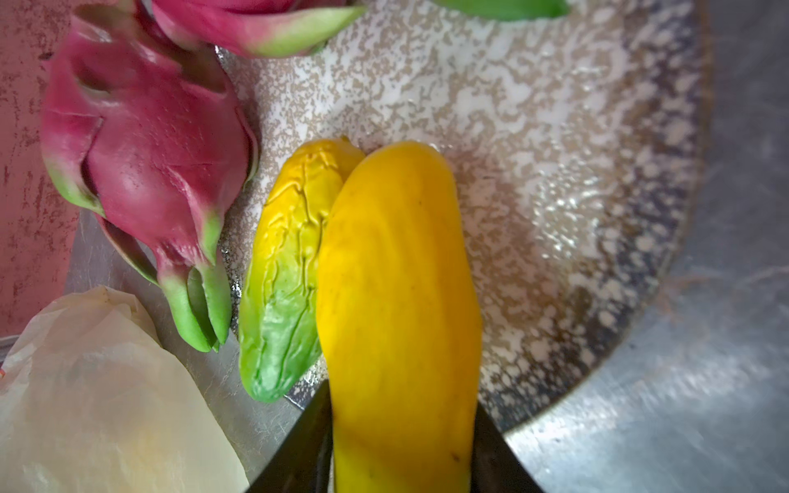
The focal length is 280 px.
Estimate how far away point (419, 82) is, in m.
0.123
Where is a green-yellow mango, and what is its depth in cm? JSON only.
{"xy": [290, 272], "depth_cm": 11.1}
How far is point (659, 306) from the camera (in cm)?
9.7
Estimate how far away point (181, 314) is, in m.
0.172
